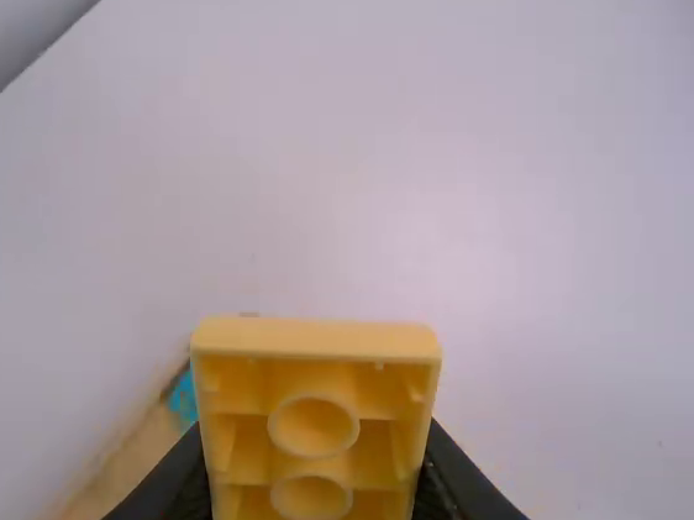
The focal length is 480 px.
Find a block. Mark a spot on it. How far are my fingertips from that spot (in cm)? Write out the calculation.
Where the fingertips would meet: at (311, 432), depth ≈ 9.5 cm
Block: at (314, 408), depth ≈ 6.6 cm
Forward = object depth - fingertip depth = 6.6 - 9.5 = -2.9 cm
Right of the fingertips ≈ 0.0 cm
Down from the fingertips ≈ -1.4 cm
Distance = √(forward² + right² + down²) = √((-2.9)² + 0.0² + (-1.4)²) = 3.2 cm
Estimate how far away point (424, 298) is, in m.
0.29
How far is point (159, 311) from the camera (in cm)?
27.4
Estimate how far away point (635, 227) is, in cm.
30.4
